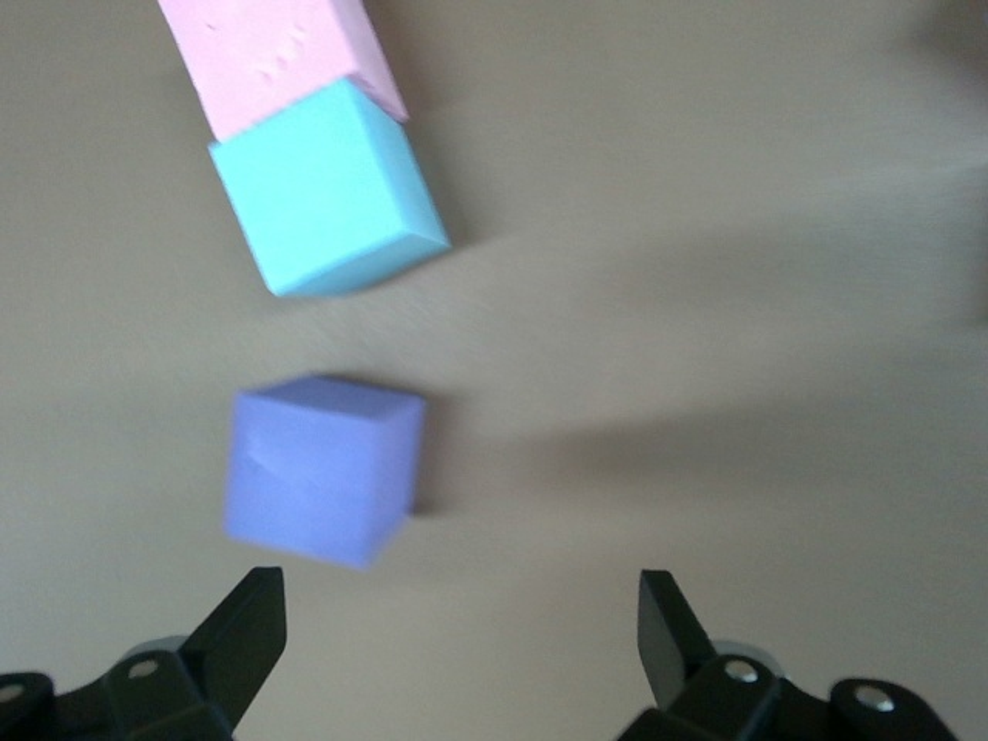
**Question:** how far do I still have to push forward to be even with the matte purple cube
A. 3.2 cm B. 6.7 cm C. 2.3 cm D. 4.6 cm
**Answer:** B

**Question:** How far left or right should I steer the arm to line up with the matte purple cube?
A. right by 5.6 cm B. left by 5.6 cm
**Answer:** B

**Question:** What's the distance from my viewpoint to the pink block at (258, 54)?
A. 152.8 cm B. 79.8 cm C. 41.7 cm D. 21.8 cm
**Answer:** D

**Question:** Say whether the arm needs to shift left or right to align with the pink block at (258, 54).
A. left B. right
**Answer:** A

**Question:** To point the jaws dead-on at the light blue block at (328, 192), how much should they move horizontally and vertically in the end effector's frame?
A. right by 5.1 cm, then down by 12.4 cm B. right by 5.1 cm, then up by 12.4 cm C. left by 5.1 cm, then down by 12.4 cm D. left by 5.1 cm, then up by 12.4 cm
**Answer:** D

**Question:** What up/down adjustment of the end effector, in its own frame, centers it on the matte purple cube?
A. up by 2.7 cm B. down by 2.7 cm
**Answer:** A

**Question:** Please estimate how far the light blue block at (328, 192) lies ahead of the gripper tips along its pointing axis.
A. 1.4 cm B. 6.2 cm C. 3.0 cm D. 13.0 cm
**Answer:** B

